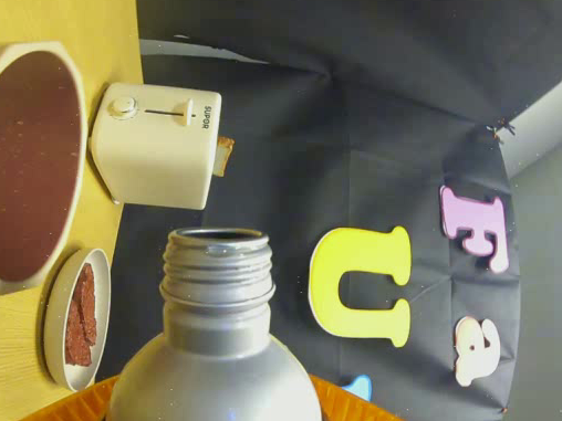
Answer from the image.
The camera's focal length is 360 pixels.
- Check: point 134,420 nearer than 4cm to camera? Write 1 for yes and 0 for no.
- 0
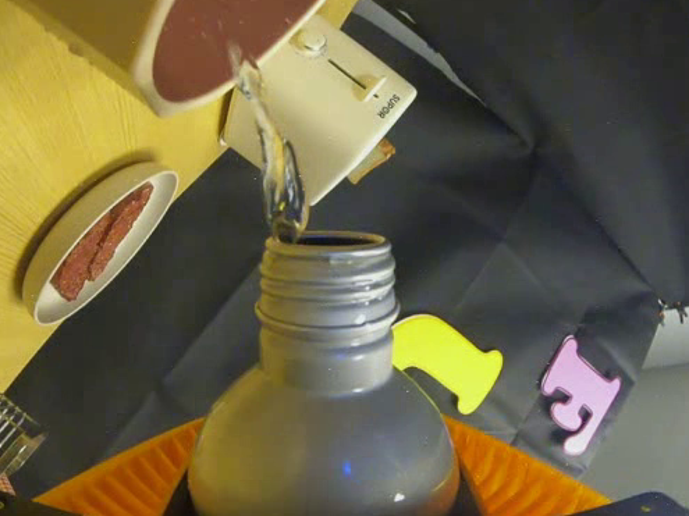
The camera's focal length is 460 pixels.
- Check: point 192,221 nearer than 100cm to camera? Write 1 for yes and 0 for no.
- 1
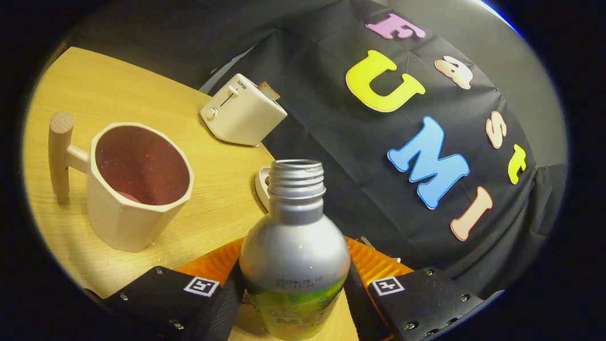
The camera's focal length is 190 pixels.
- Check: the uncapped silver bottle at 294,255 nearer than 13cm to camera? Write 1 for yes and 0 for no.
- 1
